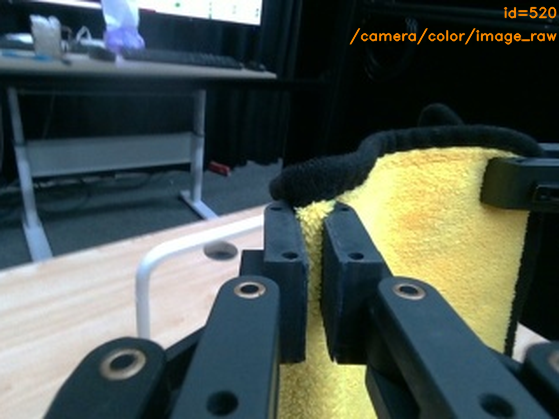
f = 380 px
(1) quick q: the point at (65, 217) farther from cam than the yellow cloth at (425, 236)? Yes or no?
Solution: Yes
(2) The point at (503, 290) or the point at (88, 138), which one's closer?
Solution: point at (503, 290)
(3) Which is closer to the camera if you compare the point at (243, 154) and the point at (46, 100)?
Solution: point at (46, 100)
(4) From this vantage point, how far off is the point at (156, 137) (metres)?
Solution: 1.74
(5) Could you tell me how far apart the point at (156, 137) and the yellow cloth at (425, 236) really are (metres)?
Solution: 1.73
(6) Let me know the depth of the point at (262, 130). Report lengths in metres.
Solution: 2.63
